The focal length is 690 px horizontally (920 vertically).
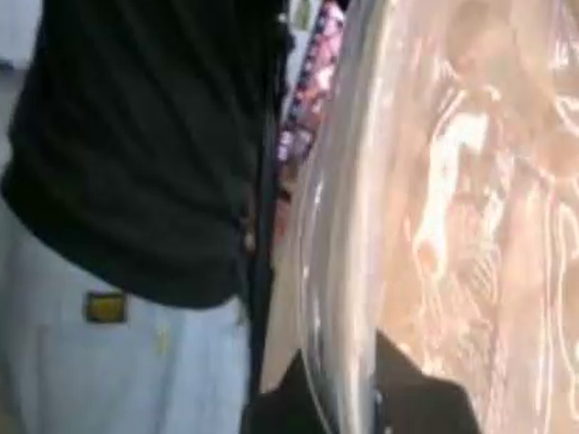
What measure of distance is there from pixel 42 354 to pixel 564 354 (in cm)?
64.7

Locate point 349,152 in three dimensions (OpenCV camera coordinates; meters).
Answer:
(0.011, -0.008, 0.129)

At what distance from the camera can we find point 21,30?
2.56m

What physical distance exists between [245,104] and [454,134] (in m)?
0.62

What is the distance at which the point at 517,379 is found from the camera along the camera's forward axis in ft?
0.61

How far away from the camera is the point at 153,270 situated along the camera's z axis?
0.76 meters

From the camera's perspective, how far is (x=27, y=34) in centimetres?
255.9

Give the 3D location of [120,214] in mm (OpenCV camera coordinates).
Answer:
(-180, 0, 728)

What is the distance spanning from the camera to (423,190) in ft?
0.59

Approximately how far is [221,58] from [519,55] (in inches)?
22.59

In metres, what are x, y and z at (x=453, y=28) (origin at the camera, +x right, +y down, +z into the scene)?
(0.042, -0.036, 0.182)

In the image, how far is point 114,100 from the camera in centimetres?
71.2

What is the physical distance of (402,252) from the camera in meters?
0.18

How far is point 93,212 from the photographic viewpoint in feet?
2.36

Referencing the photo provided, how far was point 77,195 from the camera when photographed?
718 millimetres
